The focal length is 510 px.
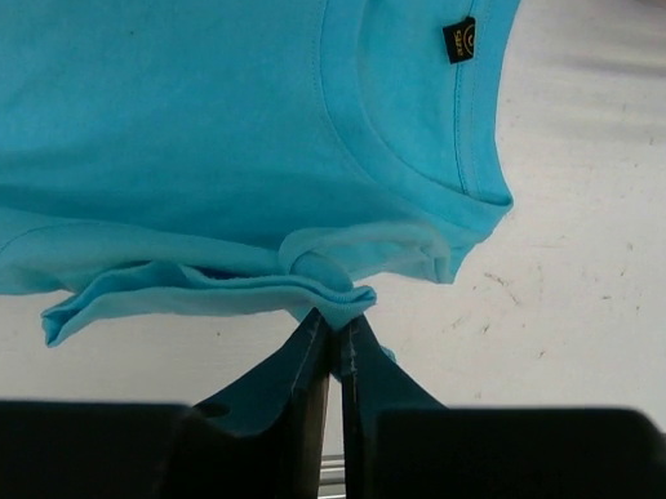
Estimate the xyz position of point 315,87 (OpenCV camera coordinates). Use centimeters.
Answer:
(-0.8, -7.3, 22.8)

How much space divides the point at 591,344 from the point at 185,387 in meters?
0.27

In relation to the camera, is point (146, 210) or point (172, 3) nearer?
point (172, 3)

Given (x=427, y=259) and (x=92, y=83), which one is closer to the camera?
(x=92, y=83)

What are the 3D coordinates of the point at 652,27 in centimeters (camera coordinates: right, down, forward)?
(15.7, -10.9, 24.1)

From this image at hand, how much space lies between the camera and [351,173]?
0.817 ft

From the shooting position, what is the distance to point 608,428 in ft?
0.11

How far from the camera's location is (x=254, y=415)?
74 millimetres

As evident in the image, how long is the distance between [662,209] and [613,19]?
0.12 meters

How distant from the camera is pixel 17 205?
23.2 centimetres

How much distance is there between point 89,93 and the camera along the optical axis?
21.8cm

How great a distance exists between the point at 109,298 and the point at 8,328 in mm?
85

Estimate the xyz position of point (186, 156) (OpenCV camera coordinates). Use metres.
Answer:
(-0.067, -0.042, 0.235)

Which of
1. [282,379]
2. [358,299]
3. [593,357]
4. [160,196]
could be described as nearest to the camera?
[282,379]

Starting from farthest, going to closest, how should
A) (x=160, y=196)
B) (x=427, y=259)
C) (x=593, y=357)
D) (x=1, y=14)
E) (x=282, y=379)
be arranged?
(x=593, y=357) > (x=427, y=259) > (x=160, y=196) > (x=1, y=14) > (x=282, y=379)

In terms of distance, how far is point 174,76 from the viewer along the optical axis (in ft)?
0.72

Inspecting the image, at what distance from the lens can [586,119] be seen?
25.8 centimetres

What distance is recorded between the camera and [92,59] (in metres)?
0.21

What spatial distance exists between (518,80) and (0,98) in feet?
0.75

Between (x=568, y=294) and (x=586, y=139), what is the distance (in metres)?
0.10

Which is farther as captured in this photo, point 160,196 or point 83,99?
point 160,196

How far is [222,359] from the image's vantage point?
0.29 m

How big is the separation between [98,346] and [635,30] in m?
0.32
